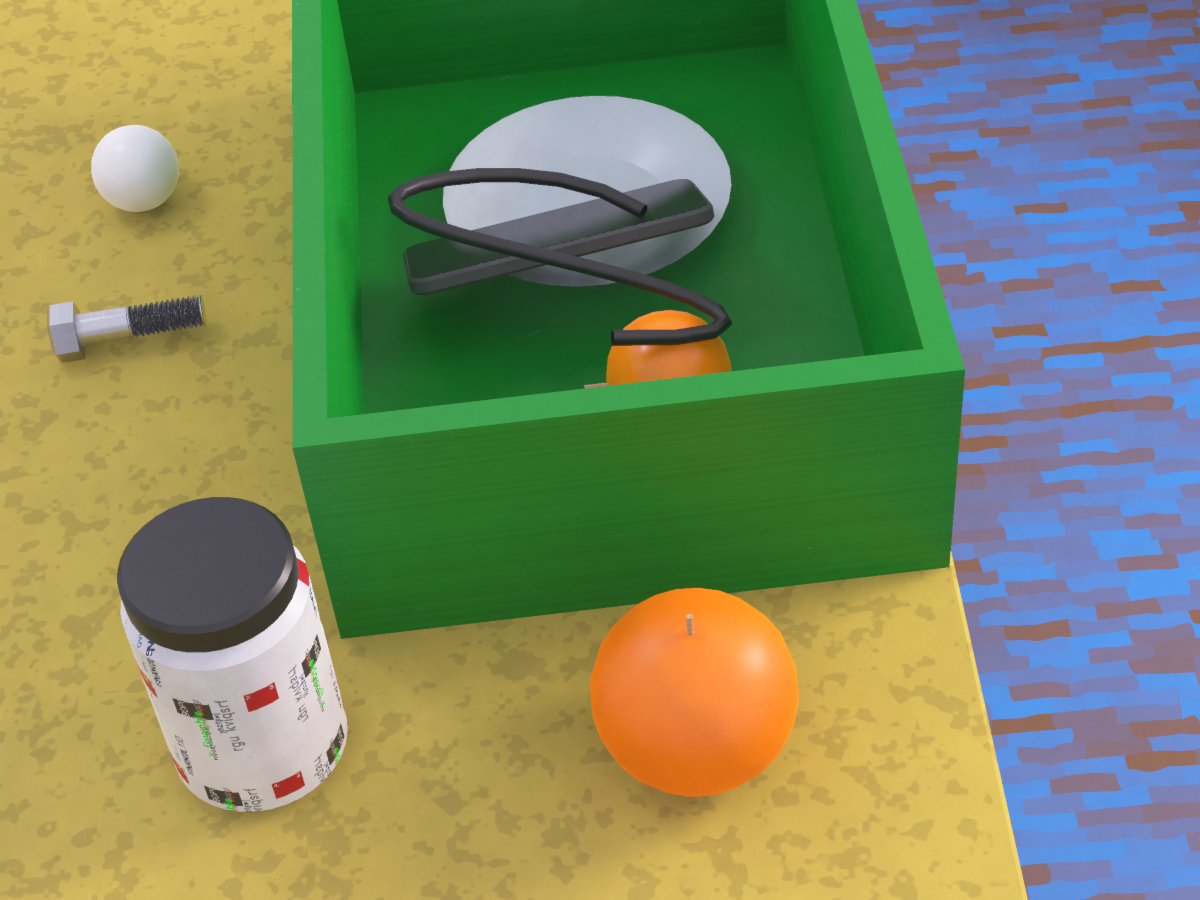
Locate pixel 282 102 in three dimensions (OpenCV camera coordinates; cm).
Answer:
(-17.1, -18.7, 117.2)

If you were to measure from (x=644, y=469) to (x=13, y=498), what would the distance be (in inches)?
12.27

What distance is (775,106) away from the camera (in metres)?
1.137

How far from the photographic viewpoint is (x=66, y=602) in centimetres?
94.6

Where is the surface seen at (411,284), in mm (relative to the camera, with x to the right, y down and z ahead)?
(-86, -75, 992)

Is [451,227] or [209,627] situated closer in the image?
[209,627]

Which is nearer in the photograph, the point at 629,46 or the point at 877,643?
the point at 877,643

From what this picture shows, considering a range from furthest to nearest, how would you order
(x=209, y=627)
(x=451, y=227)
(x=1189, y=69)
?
1. (x=1189, y=69)
2. (x=451, y=227)
3. (x=209, y=627)

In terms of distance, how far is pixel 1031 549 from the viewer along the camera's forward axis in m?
1.876

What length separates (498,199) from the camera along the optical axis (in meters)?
1.091

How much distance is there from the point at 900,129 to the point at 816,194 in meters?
1.211

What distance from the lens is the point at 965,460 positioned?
1949 millimetres

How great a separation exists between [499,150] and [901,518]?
32.6 cm

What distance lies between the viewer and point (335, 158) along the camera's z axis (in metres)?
1.010

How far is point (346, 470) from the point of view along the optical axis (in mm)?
846

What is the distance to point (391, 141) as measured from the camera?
1139mm

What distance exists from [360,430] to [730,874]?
0.221m
